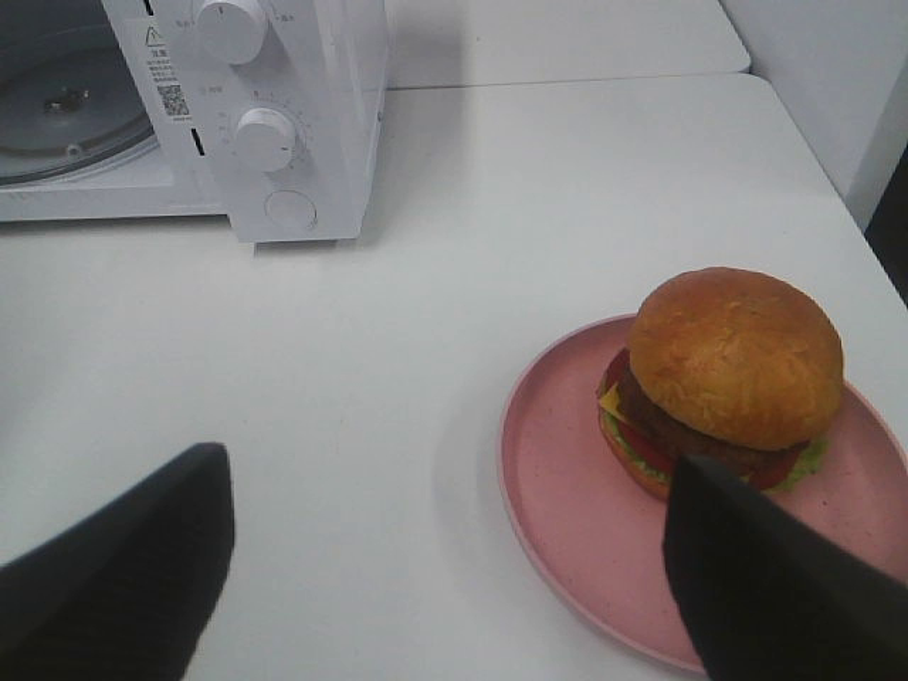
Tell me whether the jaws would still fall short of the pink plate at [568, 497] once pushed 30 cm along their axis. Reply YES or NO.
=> NO.
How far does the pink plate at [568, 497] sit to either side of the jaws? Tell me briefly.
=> Roughly 6.3 cm right for the pink plate at [568, 497].
